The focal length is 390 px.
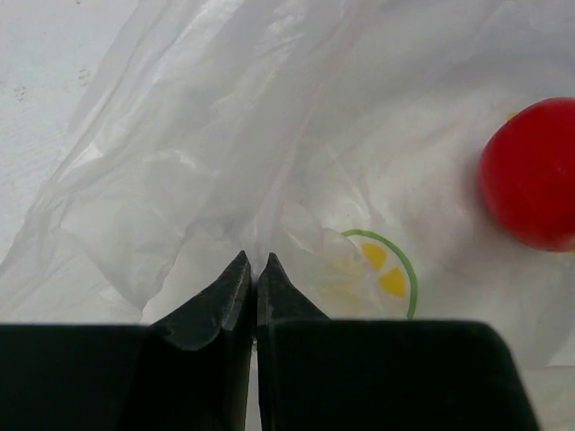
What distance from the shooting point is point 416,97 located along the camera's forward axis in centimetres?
26.5

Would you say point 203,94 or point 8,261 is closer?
point 8,261

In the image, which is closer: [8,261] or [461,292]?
[8,261]

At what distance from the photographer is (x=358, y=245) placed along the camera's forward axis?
23.7 cm

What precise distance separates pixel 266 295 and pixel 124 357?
0.215 ft

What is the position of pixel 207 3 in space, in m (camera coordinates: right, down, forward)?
(-0.054, -0.141, 0.255)

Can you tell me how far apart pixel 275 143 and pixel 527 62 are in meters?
0.188

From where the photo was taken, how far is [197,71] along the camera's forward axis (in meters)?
0.244

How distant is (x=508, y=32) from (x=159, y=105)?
0.802ft

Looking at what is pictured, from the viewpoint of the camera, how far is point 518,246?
9.84 inches

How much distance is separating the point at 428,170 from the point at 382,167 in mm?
30

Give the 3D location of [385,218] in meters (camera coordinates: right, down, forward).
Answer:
(0.061, 0.002, 0.244)

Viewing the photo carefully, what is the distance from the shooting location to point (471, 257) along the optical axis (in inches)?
9.63

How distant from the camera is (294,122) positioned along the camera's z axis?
0.830ft

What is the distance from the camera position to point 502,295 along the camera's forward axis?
0.793ft

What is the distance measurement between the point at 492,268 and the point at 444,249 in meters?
0.033

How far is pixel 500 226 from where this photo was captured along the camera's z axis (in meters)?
0.250

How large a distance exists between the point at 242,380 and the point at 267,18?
0.237 m

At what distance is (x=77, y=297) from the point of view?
0.656 ft

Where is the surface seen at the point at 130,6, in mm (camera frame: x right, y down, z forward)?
(-102, -136, 246)

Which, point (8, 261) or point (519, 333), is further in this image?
point (519, 333)
